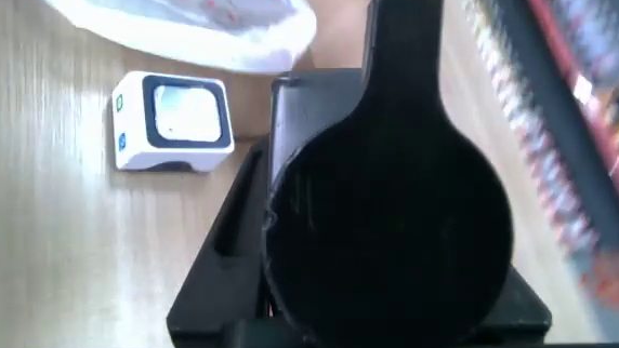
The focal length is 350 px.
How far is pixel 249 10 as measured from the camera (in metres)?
0.530

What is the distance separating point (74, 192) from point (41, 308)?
10.6 cm

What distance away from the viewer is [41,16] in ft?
1.229

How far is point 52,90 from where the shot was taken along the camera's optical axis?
35.6 cm

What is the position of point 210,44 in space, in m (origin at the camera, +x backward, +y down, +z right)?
(-0.416, -0.155, -0.118)

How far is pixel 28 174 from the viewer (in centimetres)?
31.9

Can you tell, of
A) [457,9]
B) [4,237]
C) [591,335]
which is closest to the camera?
[4,237]

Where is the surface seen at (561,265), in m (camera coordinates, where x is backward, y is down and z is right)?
(-0.358, 0.091, 0.250)

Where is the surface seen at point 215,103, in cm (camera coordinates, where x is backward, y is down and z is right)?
(-40.7, -8.3, -10.9)

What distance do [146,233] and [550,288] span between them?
0.385 m

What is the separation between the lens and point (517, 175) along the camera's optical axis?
0.359 meters

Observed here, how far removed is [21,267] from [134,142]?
14.3 centimetres

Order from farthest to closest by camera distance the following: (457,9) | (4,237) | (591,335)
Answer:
(457,9) > (591,335) > (4,237)

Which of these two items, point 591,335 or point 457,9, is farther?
point 457,9

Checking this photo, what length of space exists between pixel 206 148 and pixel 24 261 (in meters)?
0.187

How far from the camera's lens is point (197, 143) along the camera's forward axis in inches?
14.74

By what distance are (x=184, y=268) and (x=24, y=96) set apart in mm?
236

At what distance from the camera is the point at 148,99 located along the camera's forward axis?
0.362 meters

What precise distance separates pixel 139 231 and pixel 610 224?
2075mm

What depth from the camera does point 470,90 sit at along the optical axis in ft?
1.182

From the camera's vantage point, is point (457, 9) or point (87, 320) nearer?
point (87, 320)

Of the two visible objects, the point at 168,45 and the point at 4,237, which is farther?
the point at 168,45

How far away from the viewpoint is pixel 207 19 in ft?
1.713
